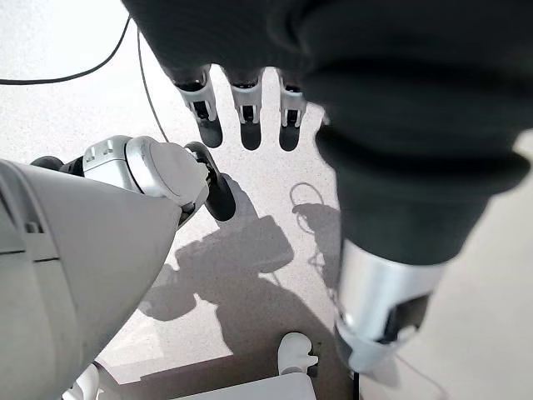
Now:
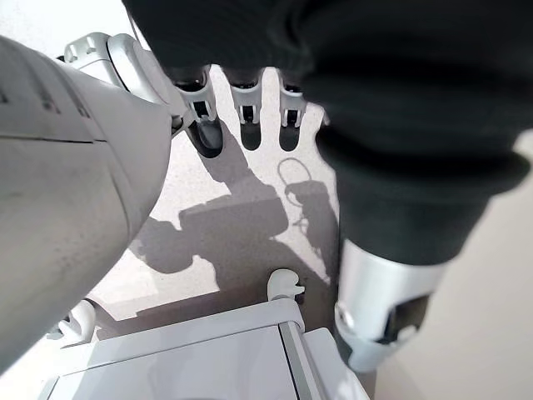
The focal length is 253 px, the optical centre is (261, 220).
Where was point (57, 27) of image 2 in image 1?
[87, 108]
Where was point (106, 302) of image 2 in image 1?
[110, 365]
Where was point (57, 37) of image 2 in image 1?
[86, 117]
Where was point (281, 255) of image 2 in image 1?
[292, 318]
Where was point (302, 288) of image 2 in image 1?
[315, 359]
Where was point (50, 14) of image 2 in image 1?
[81, 97]
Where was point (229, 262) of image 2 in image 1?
[238, 325]
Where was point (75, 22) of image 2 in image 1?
[103, 104]
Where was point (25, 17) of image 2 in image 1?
[58, 99]
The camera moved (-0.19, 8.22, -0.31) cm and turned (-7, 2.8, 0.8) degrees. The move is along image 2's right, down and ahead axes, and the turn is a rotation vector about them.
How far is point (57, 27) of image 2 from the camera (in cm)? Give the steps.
Match in image 1: (87, 108)
Lens distortion: small
Without the rotation = (87, 108) rotated by (7, -2.8, -0.8) degrees = (54, 66)
Parallax in y = 66 - 27 = 39 px
Pixels from centre = 66 - 220 = -154 px
Depth = (focal length × move down - pixels from centre × move ahead) / parallax = (253 × 8.22 - (-154) × (-0.31)) / 39 = (2079.66 - 47.74) / 39 = 2031.92 / 39 = 52.1 cm
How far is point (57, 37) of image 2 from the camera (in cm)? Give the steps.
Match in image 1: (86, 117)
Lens distortion: small
Without the rotation = (86, 117) rotated by (7, -2.8, -0.8) degrees = (54, 77)
Parallax in y = 77 - 37 = 40 px
Pixels from centre = 77 - 220 = -143 px
Depth = (focal length × move down - pixels from centre × move ahead) / parallax = (253 × 8.22 - (-143) × (-0.31)) / 40 = (2079.66 - 44.33) / 40 = 2035.33 / 40 = 50.9 cm
